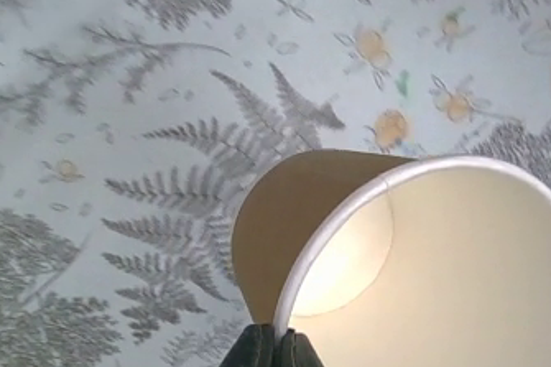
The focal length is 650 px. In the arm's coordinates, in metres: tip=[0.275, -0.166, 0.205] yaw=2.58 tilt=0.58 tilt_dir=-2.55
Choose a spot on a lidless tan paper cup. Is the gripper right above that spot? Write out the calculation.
Lidless tan paper cup: pixel (430, 277)
Where the gripper would land: (185, 178)
Error right in the image ≈ 0.062 m
Error up in the image ≈ -0.006 m
Image right, in the arm's axes = (cos(yaw), sin(yaw)) = (cos(2.58), sin(2.58)) = (-0.846, 0.533)
Image up, in the arm's axes = (-sin(yaw), cos(yaw)) = (-0.533, -0.846)
Move = error right × image right + error up × image up = 0.062 × (-0.846, 0.533) + (-0.006) × (-0.533, -0.846) = (-0.049, 0.038) m
New position = tip + move = (0.275, -0.166) + (-0.049, 0.038) = (0.226, -0.128) m
Distance to move = √((-0.049)² + 0.038²) = 0.062 m
Lined up (within 0.02 m)? 0.062 ≥ 0.02, so no
